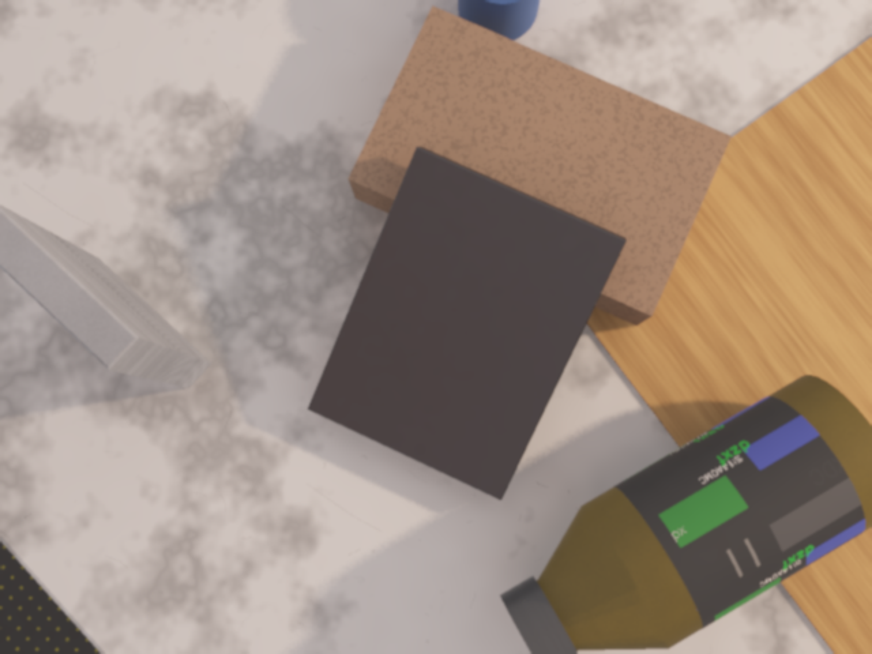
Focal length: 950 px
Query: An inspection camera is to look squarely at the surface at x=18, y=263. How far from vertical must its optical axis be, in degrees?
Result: 0
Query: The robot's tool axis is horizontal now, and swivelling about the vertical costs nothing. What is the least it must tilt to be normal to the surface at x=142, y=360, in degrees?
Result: 0
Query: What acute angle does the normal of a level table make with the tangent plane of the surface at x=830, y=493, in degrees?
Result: 78
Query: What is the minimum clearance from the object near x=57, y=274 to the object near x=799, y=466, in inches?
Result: 5.2
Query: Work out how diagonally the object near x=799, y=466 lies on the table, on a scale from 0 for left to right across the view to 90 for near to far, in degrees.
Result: 30
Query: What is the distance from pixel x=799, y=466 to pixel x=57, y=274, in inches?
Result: 9.1
